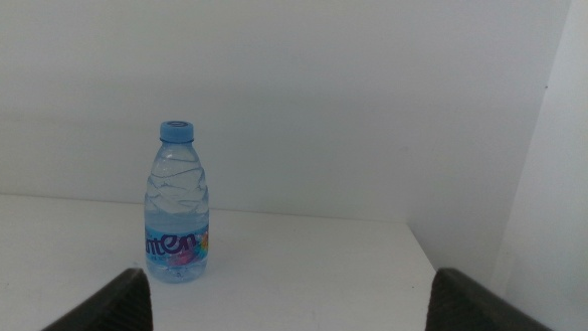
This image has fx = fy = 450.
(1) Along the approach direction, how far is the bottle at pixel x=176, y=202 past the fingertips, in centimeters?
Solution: Roughly 30.8 centimeters.
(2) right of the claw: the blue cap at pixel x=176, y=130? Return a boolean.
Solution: False
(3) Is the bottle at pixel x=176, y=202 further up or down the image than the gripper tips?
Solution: In the image, the bottle at pixel x=176, y=202 appears further up.
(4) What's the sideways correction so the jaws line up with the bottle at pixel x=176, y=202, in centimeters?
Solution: I'd say 9.6 centimeters left.
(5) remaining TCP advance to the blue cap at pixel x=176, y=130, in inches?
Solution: Around 12.6 inches to go.
